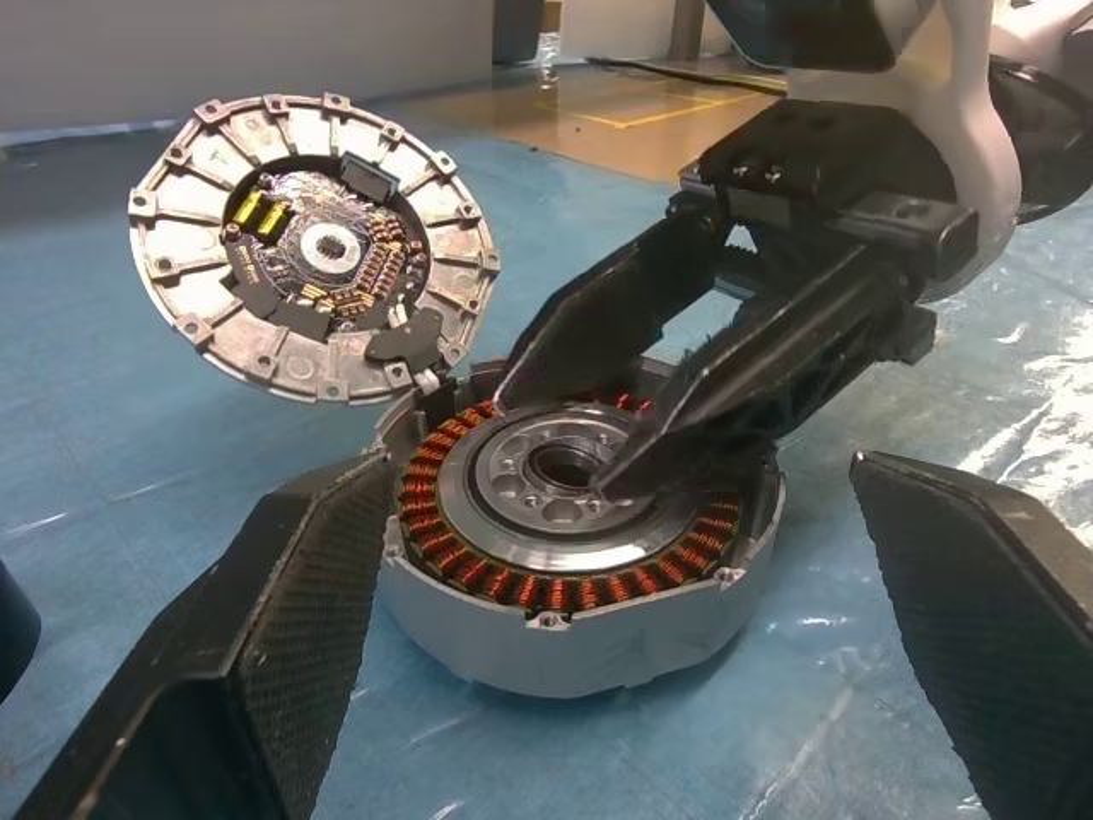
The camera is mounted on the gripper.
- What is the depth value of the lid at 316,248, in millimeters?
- 176 millimeters.
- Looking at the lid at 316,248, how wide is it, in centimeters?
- 8.7 centimeters.
